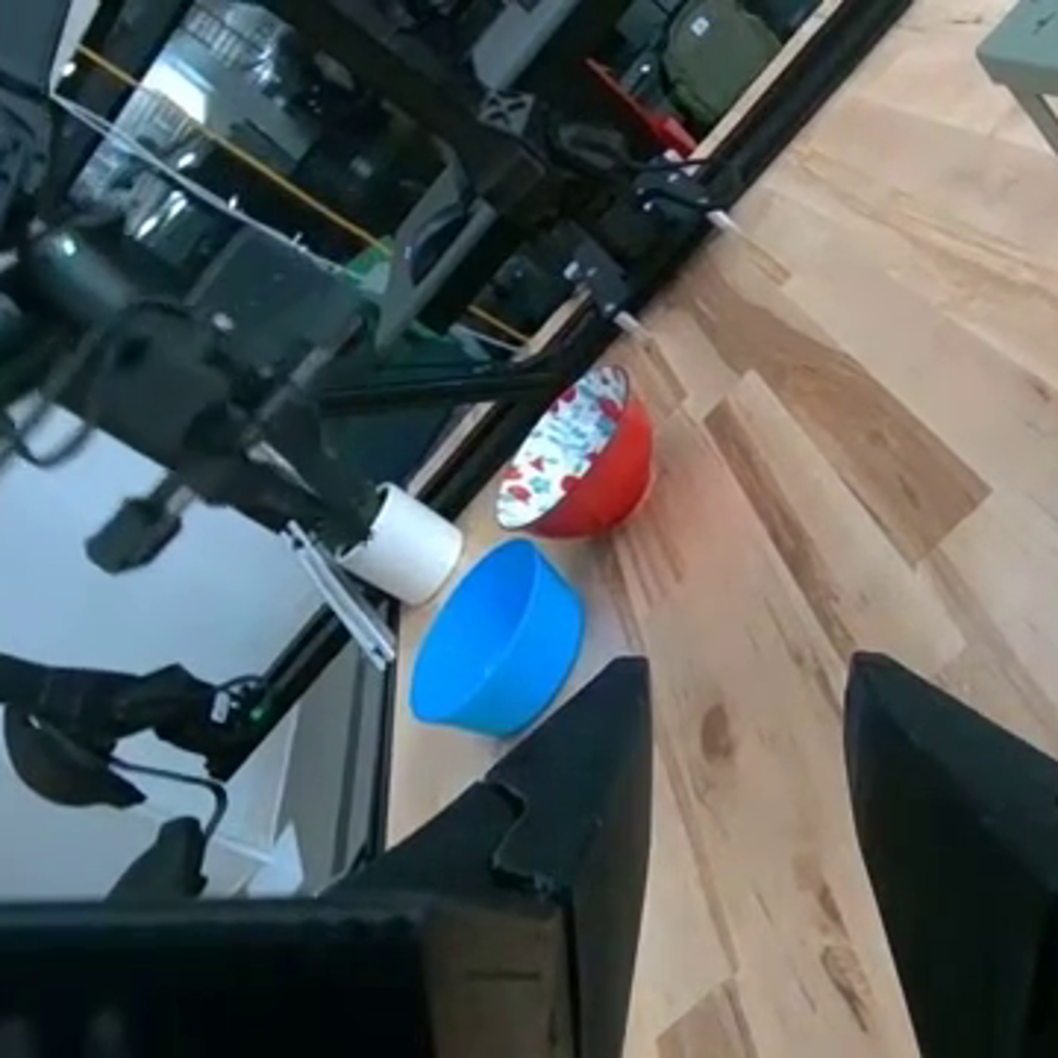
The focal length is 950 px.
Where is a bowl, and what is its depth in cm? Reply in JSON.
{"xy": [574, 483], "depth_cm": 57.3}
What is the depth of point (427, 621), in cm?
76.0
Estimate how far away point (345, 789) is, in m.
0.685
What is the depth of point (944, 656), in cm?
34.2
